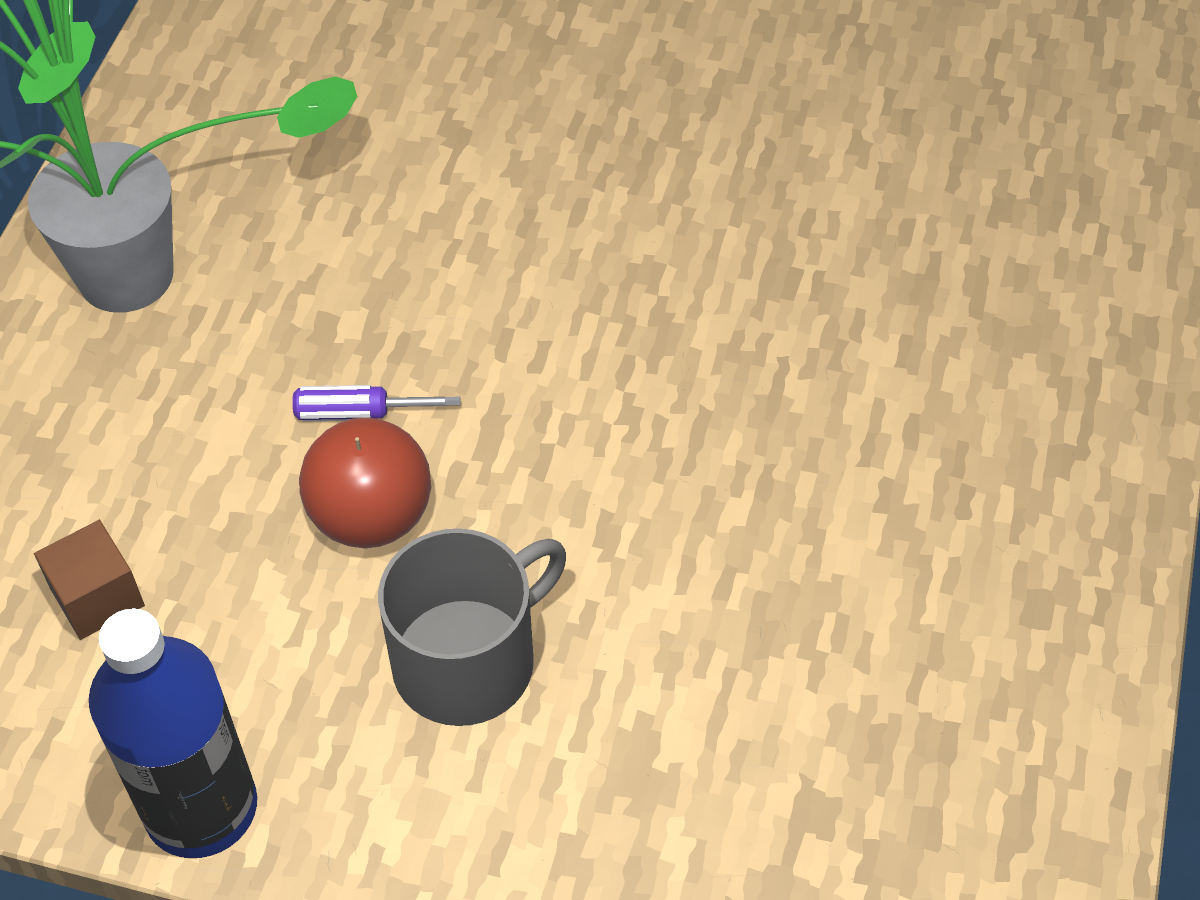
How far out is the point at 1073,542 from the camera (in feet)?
4.027

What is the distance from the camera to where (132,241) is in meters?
1.268

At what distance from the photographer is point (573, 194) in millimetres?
1398

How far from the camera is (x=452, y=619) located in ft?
3.914

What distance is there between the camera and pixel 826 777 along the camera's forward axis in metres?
1.136

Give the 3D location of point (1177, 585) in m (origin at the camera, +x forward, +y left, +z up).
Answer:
(1.209, -0.361, -0.085)

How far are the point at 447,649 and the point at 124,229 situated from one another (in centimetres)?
35.6

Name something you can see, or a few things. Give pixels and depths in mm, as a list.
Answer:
- mug (460, 615): 1194 mm
- screwdriver (354, 402): 1267 mm

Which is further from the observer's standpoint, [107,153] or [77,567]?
[107,153]

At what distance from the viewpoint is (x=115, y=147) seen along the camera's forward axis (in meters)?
1.310

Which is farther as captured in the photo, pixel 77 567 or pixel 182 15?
pixel 182 15

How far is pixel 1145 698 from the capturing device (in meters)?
1.165

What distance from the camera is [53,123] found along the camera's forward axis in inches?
91.16

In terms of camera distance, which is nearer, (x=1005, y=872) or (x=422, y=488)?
(x=1005, y=872)

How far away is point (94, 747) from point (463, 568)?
9.56 inches

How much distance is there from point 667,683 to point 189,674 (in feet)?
1.014

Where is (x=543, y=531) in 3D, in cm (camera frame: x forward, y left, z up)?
(123.4, 3.6, -5.2)

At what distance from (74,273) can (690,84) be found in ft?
1.568
